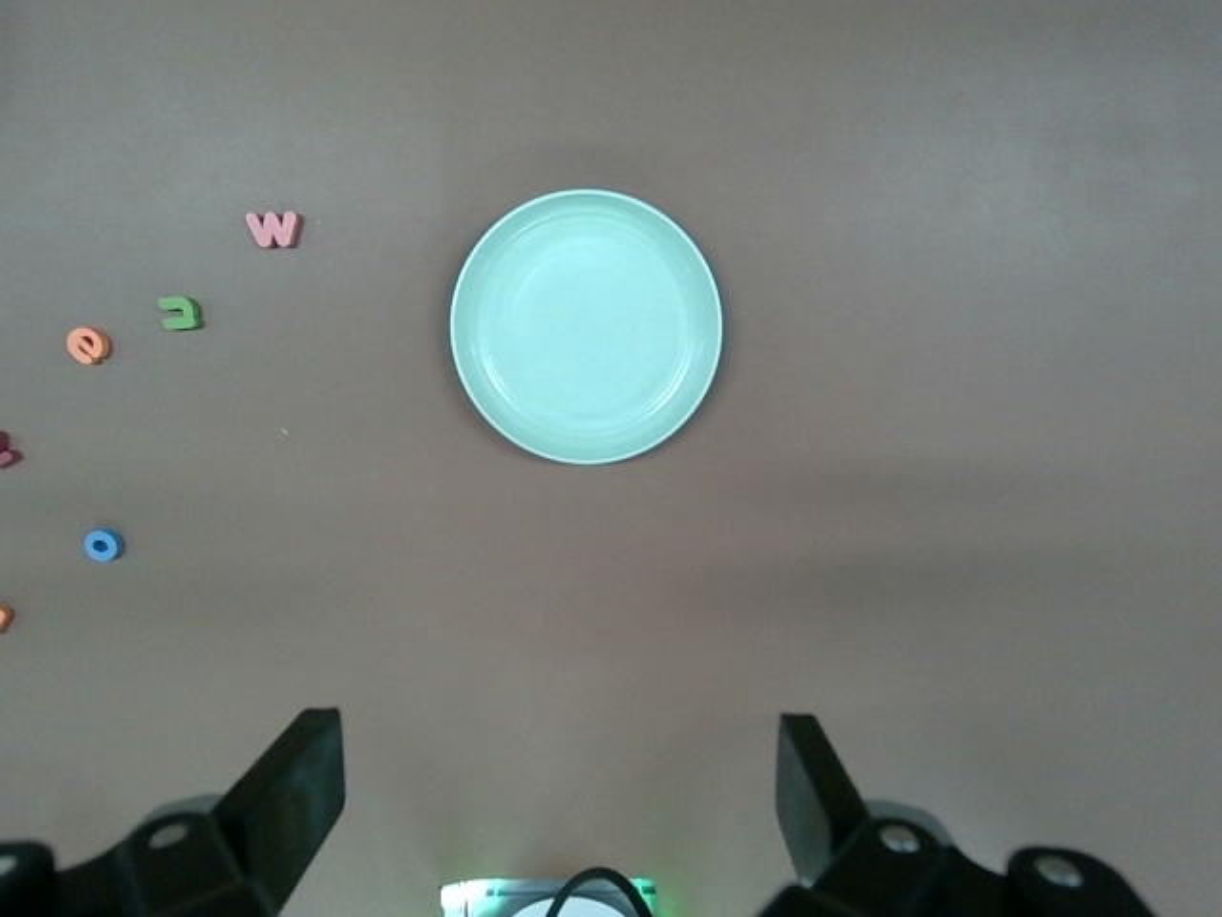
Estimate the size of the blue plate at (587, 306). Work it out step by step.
Actual size ≈ 19.8 cm
Opposite edges: (586, 190), (586, 463)
Apparent size = 463 - 190 = 273 px
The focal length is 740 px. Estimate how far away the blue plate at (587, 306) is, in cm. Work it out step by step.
Depth = focal length · actual size / apparent size = 740 · 19.8 / 273 = 53.7 cm
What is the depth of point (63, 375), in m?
0.56
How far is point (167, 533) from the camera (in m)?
0.59
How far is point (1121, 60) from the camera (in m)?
0.54
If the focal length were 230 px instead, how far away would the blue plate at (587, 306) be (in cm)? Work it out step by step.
Depth = focal length · actual size / apparent size = 230 · 19.8 / 273 = 16.7 cm
